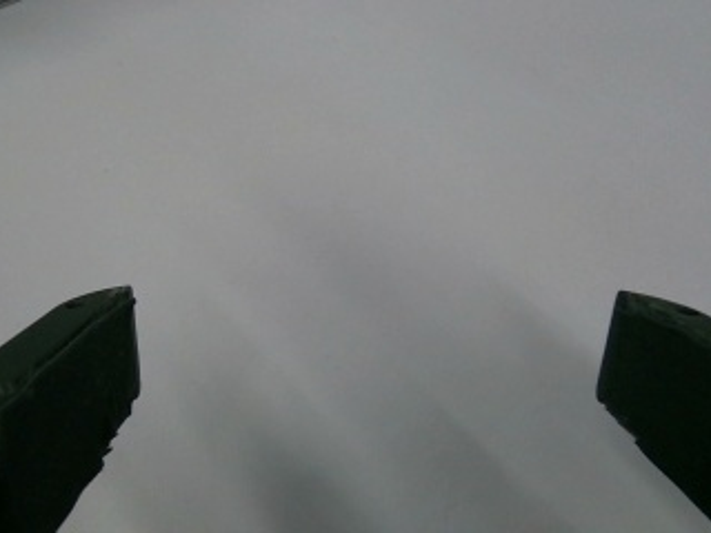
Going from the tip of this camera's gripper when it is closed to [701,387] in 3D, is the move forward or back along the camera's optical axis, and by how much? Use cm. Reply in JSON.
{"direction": "back", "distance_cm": 3.9}

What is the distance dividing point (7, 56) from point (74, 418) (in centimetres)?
24.7

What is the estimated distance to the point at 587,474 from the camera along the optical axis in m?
0.123

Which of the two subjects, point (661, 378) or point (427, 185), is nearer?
point (661, 378)

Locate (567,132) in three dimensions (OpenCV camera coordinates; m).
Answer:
(0.083, -0.053, 0.196)

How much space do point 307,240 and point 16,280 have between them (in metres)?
0.099

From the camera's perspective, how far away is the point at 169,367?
0.449 feet

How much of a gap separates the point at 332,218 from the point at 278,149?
0.042 m

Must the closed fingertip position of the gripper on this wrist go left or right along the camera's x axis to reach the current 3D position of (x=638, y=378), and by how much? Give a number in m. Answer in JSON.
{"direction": "right", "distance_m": 0.047}

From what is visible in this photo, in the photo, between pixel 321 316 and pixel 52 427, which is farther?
pixel 321 316

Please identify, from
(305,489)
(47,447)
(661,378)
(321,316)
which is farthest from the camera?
(321,316)

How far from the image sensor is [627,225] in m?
0.169

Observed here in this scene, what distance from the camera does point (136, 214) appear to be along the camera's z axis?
0.557 feet

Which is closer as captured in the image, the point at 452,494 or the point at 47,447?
the point at 47,447

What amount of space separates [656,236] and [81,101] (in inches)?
9.27

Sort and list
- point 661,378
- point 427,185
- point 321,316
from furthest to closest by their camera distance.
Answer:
1. point 427,185
2. point 321,316
3. point 661,378

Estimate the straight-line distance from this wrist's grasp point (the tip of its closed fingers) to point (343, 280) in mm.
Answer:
42

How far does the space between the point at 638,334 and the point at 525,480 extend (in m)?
0.056

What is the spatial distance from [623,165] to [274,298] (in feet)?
0.452

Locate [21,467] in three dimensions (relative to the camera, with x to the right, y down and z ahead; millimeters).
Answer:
(-40, 24, 55)

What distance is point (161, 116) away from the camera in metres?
0.201

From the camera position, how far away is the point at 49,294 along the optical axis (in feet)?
0.493

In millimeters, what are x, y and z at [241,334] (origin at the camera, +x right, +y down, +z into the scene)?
(-35, 20, 143)

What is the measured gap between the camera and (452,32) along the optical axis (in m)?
0.239

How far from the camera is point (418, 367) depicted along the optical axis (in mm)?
138

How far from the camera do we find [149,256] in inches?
6.27

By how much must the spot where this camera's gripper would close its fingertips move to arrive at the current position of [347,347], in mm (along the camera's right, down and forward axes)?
(-3, 17, 29)
